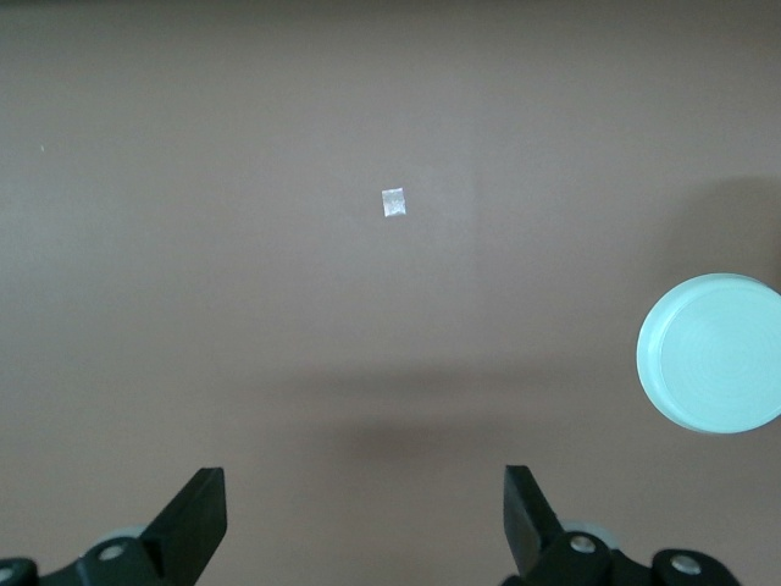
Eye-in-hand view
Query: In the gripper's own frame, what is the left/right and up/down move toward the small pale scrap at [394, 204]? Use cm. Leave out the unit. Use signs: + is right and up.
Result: (1, 13)
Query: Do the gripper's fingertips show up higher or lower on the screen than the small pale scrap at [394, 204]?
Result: lower
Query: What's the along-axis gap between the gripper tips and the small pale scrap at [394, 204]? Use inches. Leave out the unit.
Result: 15
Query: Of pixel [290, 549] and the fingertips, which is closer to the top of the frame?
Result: the fingertips
